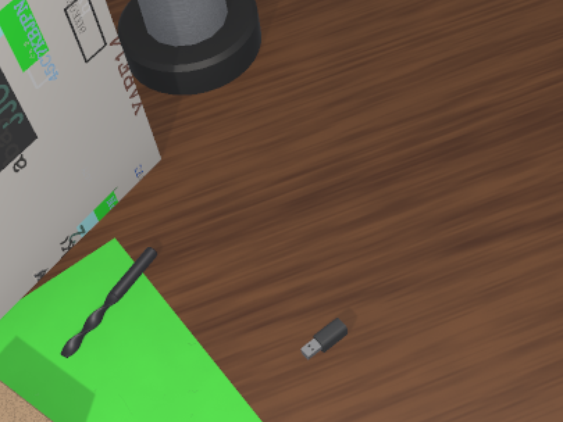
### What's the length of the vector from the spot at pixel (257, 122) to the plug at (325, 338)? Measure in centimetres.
21 cm

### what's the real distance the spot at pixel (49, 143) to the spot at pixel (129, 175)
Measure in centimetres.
10 cm

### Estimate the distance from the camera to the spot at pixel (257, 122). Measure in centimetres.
68 cm

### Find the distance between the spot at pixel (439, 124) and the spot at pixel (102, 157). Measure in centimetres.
26 cm

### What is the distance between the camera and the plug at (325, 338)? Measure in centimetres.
55 cm

